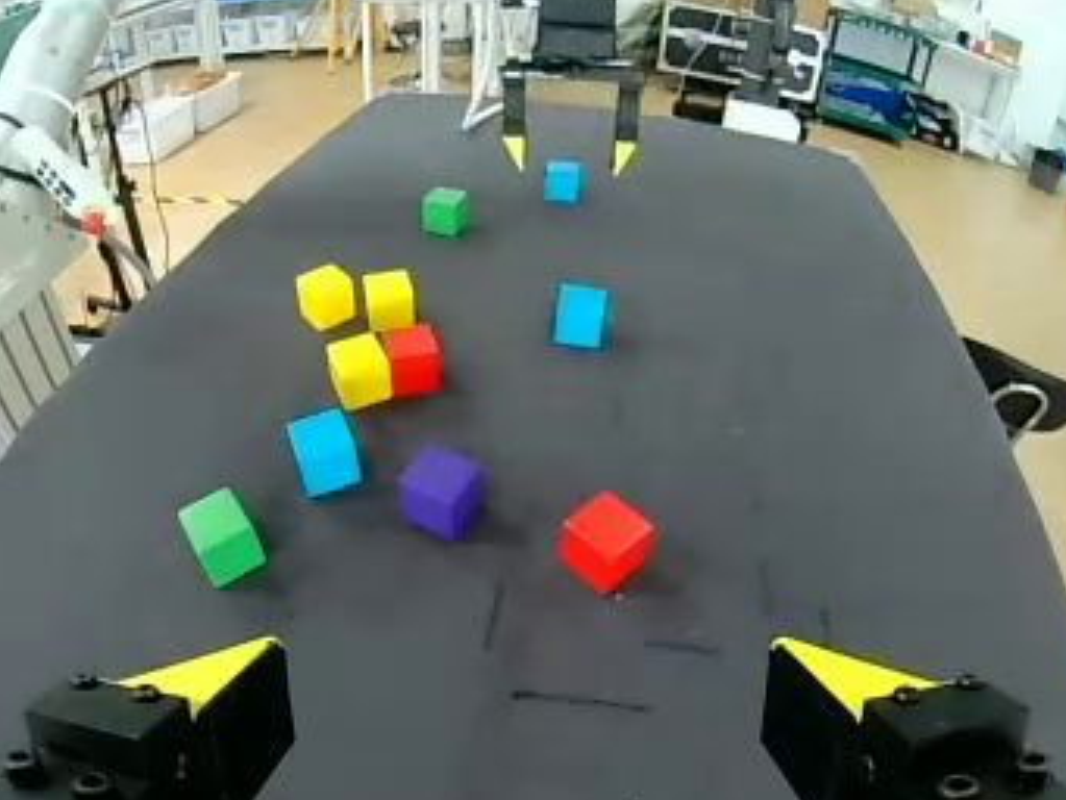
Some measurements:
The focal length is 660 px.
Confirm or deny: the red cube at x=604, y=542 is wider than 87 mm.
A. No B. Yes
A
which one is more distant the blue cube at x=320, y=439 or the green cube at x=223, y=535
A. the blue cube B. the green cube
A
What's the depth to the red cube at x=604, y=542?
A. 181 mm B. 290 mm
B
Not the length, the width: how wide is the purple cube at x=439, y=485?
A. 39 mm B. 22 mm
A
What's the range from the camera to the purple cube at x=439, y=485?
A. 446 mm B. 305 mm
B
